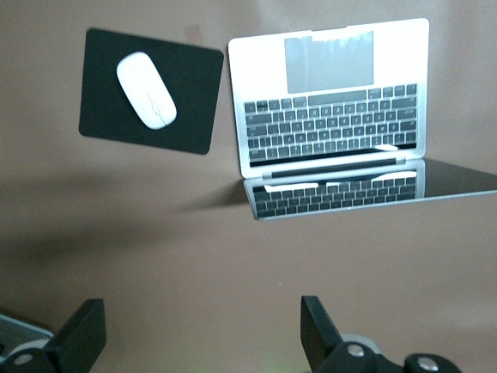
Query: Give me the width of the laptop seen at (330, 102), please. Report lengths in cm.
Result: 30.3 centimetres.
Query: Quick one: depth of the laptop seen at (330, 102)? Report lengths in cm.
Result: 51.5 centimetres.
